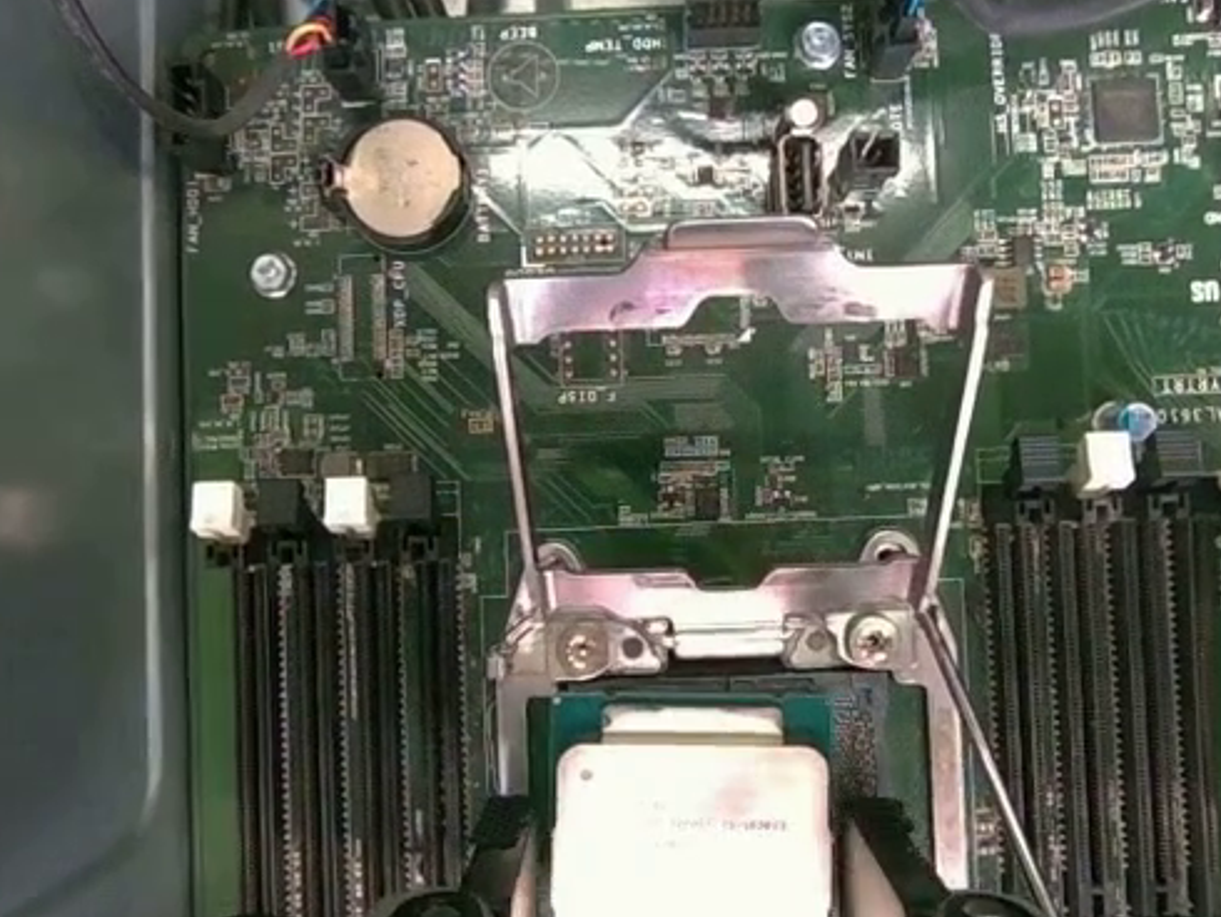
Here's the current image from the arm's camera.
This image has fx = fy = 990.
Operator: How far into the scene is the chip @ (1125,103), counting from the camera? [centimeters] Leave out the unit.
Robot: 16.6
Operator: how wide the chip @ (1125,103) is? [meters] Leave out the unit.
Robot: 0.011
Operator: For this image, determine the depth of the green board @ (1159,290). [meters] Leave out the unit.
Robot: 0.164
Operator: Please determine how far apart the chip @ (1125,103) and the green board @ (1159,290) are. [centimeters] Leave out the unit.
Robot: 3.2
